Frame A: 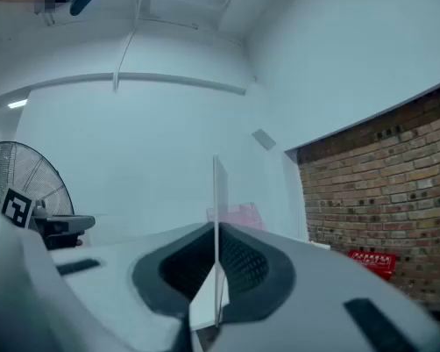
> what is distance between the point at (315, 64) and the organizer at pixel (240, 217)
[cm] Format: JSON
{"estimate_cm": 120.5}
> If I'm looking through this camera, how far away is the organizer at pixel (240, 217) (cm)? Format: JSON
{"estimate_cm": 84.7}
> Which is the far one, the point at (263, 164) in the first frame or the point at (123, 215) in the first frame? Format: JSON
{"estimate": "point at (263, 164) in the first frame"}
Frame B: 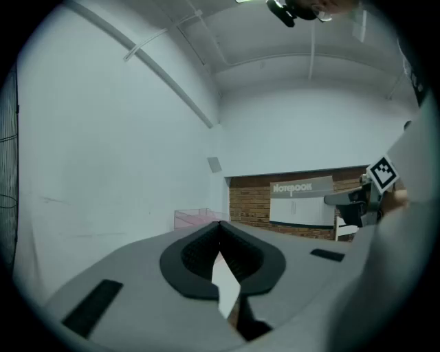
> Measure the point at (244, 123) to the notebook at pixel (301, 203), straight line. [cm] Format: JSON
{"estimate_cm": 137.2}
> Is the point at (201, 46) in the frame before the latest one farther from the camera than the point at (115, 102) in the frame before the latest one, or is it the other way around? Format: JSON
{"estimate": "point at (201, 46) in the frame before the latest one"}
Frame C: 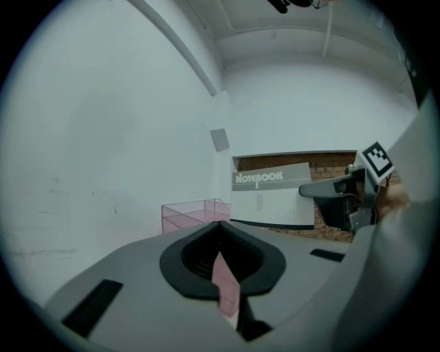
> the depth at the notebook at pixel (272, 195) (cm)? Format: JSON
{"estimate_cm": 22.2}
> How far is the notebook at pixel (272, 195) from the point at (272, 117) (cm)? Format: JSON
{"estimate_cm": 97.9}
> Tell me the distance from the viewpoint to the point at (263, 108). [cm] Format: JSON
{"estimate_cm": 91.2}
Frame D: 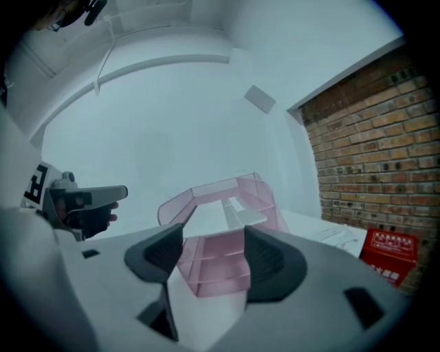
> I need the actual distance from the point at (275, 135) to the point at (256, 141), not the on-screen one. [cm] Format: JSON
{"estimate_cm": 17.6}
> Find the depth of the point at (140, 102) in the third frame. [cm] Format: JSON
{"estimate_cm": 32.3}
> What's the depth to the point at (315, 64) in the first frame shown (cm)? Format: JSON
{"estimate_cm": 61.1}
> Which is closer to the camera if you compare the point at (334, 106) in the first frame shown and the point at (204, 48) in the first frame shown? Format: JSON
{"estimate": "point at (334, 106) in the first frame shown"}
